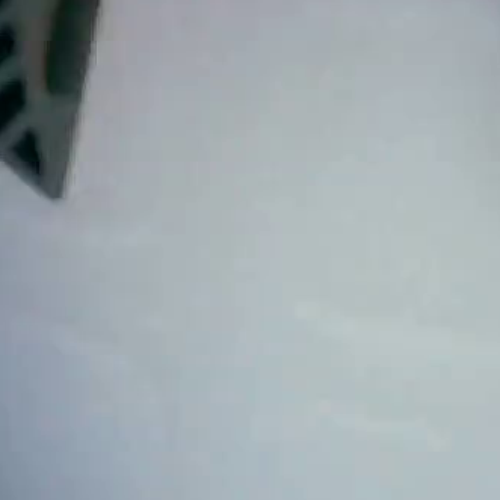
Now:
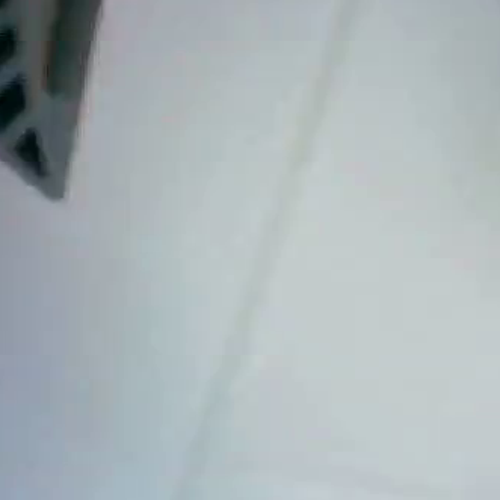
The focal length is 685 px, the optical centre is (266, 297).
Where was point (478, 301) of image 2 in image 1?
[307, 214]
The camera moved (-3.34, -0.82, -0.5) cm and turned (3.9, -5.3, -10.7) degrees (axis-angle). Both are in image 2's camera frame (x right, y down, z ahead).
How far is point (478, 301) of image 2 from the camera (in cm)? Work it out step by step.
Same point in image 1: (307, 214)
Lens distortion: small
With the camera's turn undone = (307, 214) rotated by (-3.9, 5.3, 10.7) degrees = (381, 275)
Disparity in x = 381 - 478 = -97 px
Pixels from centre = 381 - 266 = 115 px
Depth = (focal length * move right - pixels from centre * move ahead) / disparity = (685 * (-3.34) - 115 * (-0.5)) / (-97) = (-2287.9 - (-57.5)) / (-97) = -2230.4 / (-97) = 23.0 cm
